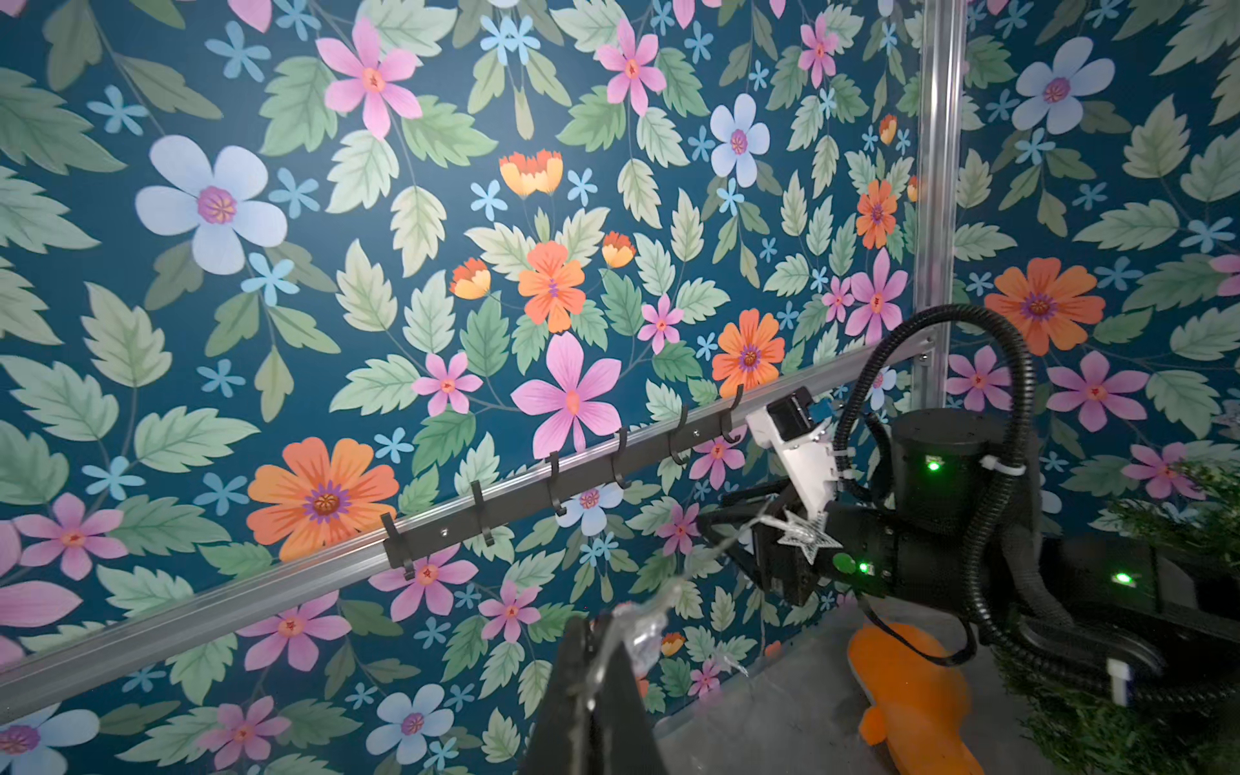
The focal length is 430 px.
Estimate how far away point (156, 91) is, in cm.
30.3
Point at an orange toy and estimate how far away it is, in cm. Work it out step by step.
Pixel: (919, 692)
Endpoints: (869, 708), (969, 693)
Span in pixels = √((969 - 869)² + (708 - 693)²) = 101 px
Physical span ≈ 11.9 cm
Distance = focal length · physical span / span in pixels = 430 · 11.9 / 101 = 50.7 cm
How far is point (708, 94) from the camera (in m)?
0.47
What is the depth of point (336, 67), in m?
0.34
